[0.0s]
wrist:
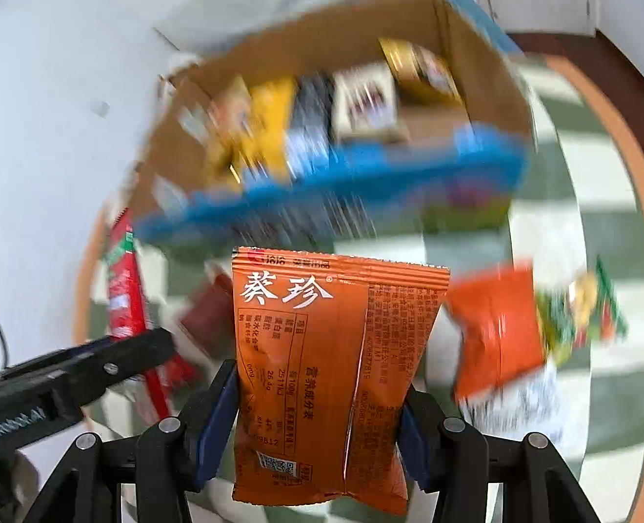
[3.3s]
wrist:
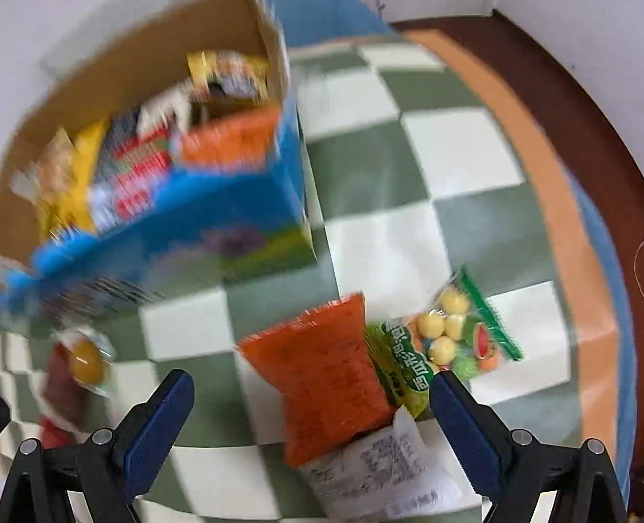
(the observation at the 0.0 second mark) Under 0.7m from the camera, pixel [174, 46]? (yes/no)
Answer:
No.
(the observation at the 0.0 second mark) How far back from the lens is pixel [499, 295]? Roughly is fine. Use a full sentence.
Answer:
Pixel [499, 295] is at a depth of 0.23m.
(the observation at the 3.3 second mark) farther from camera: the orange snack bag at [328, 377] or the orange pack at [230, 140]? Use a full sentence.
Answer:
Between the orange pack at [230, 140] and the orange snack bag at [328, 377], the one that lies farther from the camera is the orange pack.
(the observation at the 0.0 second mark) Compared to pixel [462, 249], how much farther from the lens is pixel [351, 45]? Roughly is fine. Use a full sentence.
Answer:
The front-to-back separation from pixel [462, 249] back to pixel [351, 45] is 0.05m.
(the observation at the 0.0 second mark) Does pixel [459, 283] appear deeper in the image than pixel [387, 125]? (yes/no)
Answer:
No.
